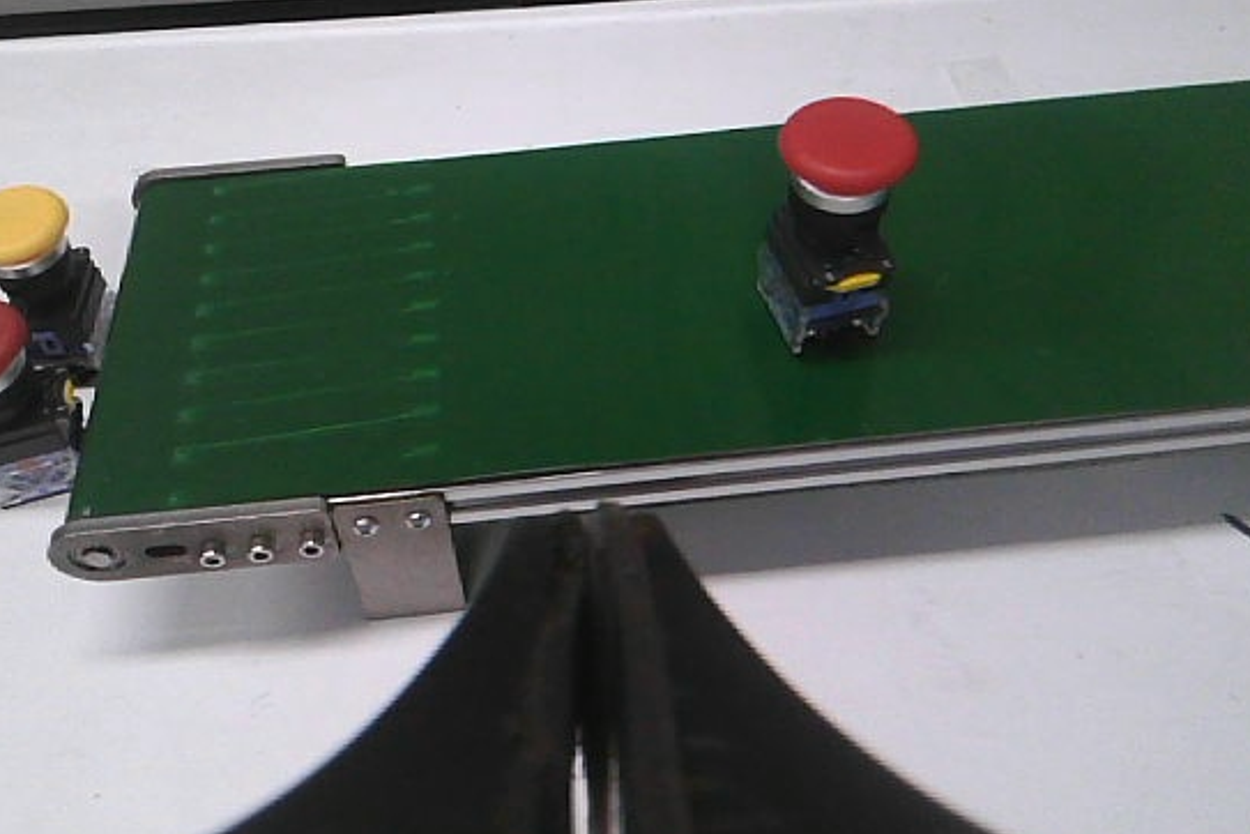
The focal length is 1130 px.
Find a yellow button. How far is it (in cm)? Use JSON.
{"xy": [12, 226], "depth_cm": 40.2}
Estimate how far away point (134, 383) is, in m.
0.362
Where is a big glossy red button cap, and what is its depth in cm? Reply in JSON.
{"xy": [845, 146], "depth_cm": 31.7}
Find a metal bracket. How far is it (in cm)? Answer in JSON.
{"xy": [394, 542], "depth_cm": 34.7}
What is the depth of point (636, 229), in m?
0.403
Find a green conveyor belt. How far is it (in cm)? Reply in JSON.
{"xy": [436, 323], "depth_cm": 37.6}
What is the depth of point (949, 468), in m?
0.352
